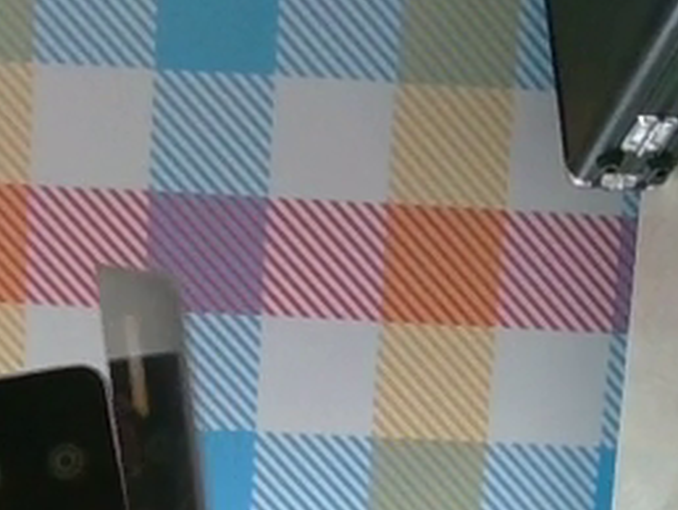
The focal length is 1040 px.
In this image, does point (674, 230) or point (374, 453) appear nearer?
point (674, 230)

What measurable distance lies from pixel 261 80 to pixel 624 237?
0.984 ft

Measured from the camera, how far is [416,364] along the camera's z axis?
0.794 metres

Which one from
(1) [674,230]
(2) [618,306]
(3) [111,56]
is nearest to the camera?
(1) [674,230]

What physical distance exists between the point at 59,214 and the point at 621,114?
39.8 centimetres

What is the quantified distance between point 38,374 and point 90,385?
1.2cm

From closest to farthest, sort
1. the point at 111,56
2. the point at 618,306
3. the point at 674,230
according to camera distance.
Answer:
the point at 674,230
the point at 111,56
the point at 618,306

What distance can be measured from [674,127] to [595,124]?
0.144 feet

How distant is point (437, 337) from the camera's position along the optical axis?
79.5 cm

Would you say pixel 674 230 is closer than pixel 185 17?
Yes

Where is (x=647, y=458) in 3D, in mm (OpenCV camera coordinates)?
(192, 128, 658)

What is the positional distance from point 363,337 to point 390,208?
99 millimetres

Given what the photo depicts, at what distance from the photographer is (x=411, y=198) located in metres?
0.789

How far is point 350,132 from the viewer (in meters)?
0.781

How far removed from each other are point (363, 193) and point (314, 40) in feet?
0.387

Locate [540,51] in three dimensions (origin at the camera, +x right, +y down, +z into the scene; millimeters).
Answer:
(148, -150, 797)

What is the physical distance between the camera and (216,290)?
772mm

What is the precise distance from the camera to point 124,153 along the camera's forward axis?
76.0 centimetres

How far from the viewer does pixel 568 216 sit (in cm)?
80.4

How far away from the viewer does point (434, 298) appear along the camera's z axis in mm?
794

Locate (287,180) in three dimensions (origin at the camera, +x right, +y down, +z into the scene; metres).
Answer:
(-0.039, -0.055, 0.776)

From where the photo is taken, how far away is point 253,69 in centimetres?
77.0
